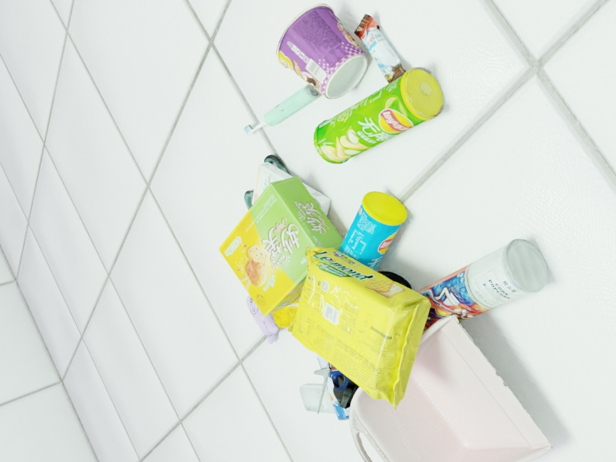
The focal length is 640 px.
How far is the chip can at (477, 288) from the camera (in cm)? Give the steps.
Edges: (426, 323), (550, 274)
True size across the line of sight: about 18.1 cm
Apparent size = sqrt((550 - 426)^2 + (323 - 274)^2) = 133 px
Depth = focal length * true size / apparent size = 640 * 18.1 / 133 = 87.1 cm
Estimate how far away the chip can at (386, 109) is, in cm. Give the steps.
Edges: (314, 146), (439, 84)
True size across the line of sight: about 20.0 cm
Apparent size = sqrt((439 - 314)^2 + (146 - 84)^2) = 140 px
Depth = focal length * true size / apparent size = 640 * 20.0 / 140 = 91.4 cm
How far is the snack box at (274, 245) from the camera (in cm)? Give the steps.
Edges: (315, 199), (244, 288)
True size across the line of sight: about 19.7 cm
Apparent size = sqrt((315 - 244)^2 + (288 - 199)^2) = 114 px
Depth = focal length * true size / apparent size = 640 * 19.7 / 114 = 110.6 cm
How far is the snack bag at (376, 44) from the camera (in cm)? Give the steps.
Edges: (361, 20), (399, 77)
True size across the line of sight: about 9.7 cm
Apparent size = sqrt((399 - 361)^2 + (77 - 20)^2) = 69 px
Depth = focal length * true size / apparent size = 640 * 9.7 / 69 = 90.0 cm
